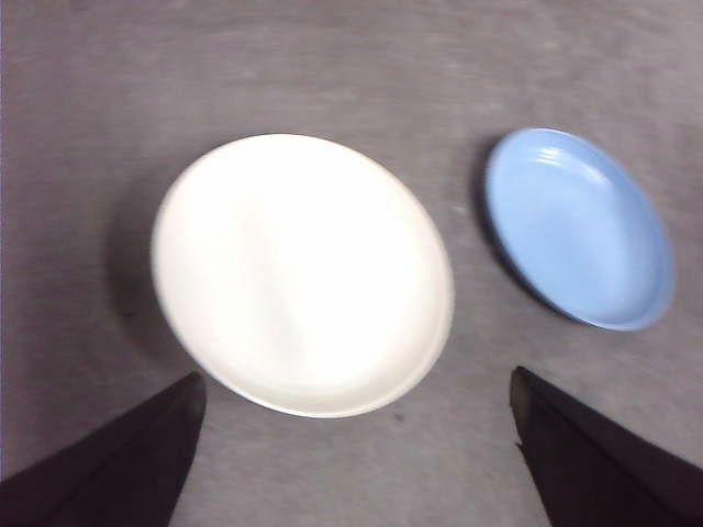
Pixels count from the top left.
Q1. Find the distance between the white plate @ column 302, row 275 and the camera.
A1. 0.357 m from the camera.

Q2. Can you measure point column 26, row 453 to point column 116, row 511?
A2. It's about 0.220 m.

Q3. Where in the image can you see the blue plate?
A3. column 579, row 227

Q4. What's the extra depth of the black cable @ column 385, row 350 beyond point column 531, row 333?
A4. I can't find the black cable in this picture.

